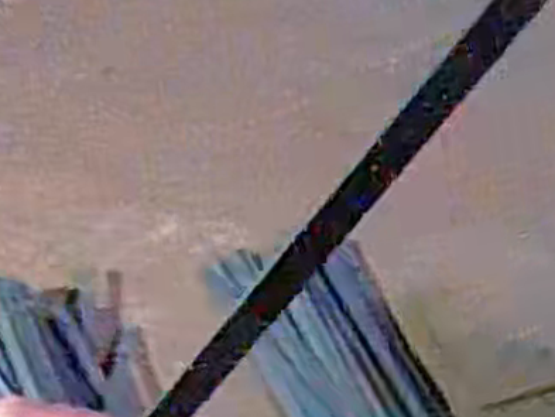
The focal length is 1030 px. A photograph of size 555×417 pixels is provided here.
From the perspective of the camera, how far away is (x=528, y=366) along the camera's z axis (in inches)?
40.02

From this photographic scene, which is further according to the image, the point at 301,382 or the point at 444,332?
the point at 444,332

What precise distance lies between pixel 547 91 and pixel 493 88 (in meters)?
0.061

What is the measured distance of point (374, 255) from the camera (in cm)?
108.7

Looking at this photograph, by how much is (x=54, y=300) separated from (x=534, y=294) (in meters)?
0.477

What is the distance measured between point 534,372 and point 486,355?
0.175ft

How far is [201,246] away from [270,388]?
0.237 metres

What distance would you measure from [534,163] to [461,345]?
0.203m

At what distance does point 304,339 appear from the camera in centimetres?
98.6

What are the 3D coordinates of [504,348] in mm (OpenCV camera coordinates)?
(233, 143, 1030)

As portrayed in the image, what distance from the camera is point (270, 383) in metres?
0.963

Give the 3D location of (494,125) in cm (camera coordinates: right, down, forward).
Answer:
(22.3, -8.6, 104.1)

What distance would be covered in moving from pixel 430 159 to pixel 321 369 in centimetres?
26.1

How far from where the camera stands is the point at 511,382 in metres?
1.023

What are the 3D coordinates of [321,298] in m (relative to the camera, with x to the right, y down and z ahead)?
(0.044, 0.089, 1.014)

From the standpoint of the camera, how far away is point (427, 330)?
1.069 m

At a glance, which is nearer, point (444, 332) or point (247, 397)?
point (247, 397)

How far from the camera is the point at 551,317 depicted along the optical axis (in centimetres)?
100.6

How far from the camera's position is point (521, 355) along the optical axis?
102.1 cm

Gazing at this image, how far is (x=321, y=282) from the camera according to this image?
1.021m
